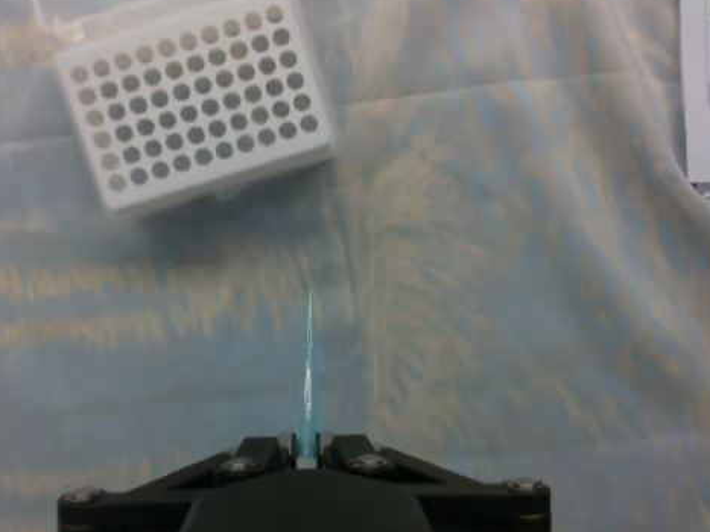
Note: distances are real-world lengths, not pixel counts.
Operator: Judging from the image, how far is the point at column 263, row 247 from the point at column 666, row 143? Roughly is fine.
Robot: Best guess: 23 cm.
Operator: Estimate the camera's range to the point at column 84, row 397. Roughly is fine.
Robot: Close to 38 cm.
Operator: hey which is further back, the point at column 666, row 143 or the point at column 69, row 99
Robot: The point at column 666, row 143 lies farther out.
Operator: What is the distance between the camera and the point at column 96, row 237? Roughly is fine.
Robot: Looks like 37 cm.
Operator: Compute the norm of the vector from the point at column 388, row 46 to the point at column 84, row 397. Roughly is fine.
Robot: It's about 26 cm.
Operator: please estimate depth for the point at column 263, row 247
Roughly is fine.
Robot: Around 38 cm.
